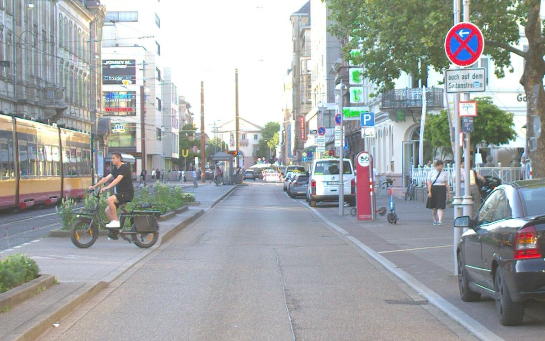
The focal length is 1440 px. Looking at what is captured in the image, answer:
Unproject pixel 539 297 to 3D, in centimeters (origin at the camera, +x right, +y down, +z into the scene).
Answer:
(247, 116, 1327)

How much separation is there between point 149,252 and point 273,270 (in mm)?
5238

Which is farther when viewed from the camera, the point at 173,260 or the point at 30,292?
the point at 173,260

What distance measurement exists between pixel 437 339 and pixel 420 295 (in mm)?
4846

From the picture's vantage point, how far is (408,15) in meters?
37.5

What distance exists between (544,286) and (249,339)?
2.76 meters

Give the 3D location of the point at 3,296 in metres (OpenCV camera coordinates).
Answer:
(-2.86, 1.34, 15.33)

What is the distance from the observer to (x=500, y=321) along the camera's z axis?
14.8 m

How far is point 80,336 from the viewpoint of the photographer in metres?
13.3

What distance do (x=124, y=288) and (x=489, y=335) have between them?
654 cm

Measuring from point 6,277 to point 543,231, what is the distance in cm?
607

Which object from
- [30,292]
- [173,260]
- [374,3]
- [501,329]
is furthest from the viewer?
[374,3]

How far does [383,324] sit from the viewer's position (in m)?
14.6

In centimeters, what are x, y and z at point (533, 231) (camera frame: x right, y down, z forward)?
(242, 56, 1332)

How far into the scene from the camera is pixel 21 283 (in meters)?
16.0

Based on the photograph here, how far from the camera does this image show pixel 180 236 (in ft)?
104

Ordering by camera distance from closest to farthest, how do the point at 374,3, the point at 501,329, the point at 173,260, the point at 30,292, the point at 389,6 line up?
the point at 501,329, the point at 30,292, the point at 173,260, the point at 389,6, the point at 374,3

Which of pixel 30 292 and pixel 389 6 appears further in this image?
pixel 389 6

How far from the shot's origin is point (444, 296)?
17.8 m

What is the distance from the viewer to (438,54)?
44658 millimetres

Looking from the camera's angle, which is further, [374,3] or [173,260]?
[374,3]

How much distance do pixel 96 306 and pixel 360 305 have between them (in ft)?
9.93

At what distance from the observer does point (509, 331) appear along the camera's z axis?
14.0 metres
